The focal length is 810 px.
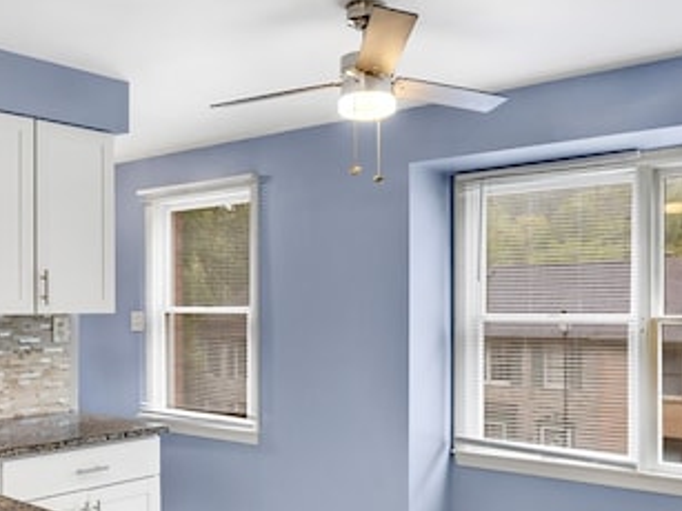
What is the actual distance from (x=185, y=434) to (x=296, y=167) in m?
1.77

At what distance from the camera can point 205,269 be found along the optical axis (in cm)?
487

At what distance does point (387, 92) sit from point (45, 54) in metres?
1.37

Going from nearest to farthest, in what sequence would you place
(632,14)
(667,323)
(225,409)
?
(632,14), (667,323), (225,409)

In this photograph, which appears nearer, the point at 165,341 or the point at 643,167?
the point at 643,167

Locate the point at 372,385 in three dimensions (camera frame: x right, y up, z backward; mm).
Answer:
(149, -659, -4062)

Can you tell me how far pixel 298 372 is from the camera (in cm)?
434

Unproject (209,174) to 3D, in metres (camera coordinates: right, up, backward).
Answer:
(-0.79, 0.48, -4.78)

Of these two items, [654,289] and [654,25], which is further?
[654,289]

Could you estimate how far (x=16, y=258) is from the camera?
307cm

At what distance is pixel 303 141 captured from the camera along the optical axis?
438cm

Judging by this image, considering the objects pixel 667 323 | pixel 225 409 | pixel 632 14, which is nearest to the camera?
pixel 632 14

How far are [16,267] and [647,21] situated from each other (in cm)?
245

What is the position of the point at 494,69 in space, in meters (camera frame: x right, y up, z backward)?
(0.61, 0.75, -3.43)

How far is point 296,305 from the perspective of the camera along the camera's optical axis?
4.37 metres

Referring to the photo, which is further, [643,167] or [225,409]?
[225,409]

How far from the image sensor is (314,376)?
4282 mm

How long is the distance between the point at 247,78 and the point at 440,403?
188 centimetres

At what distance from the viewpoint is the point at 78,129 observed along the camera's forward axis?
11.0 ft

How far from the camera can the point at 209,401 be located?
4.81 metres

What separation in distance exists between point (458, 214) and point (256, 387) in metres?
1.46

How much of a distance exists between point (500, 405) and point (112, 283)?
202 centimetres

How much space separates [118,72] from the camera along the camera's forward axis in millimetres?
3341
